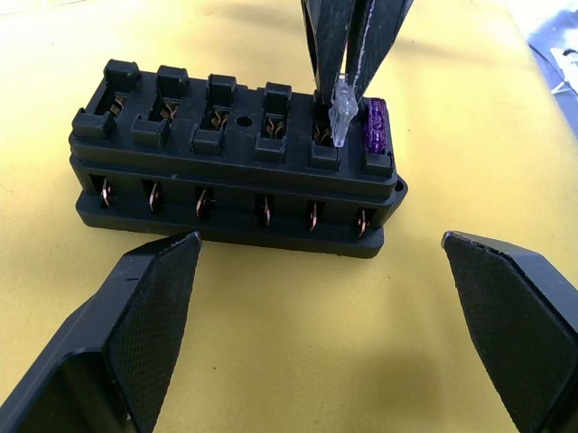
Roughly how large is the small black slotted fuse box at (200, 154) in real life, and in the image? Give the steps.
Physical size ~ 8.9 cm
Edge pixels: (69, 139), (400, 177)
Size in pixels = sqrt((400 - 69)**2 + (177 - 139)**2) = 333 px
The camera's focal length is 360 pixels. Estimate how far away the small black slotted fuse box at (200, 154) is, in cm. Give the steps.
Distance from the camera = focal length * physical size / size in pixels = 360 * 8.9 / 333 = 9.6 cm
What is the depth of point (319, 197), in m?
0.099
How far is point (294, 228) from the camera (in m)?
0.107
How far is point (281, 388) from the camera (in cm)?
8.9
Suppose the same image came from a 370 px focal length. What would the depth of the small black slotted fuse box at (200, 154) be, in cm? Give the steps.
Distance from the camera = focal length * physical size / size in pixels = 370 * 8.9 / 333 = 9.9 cm
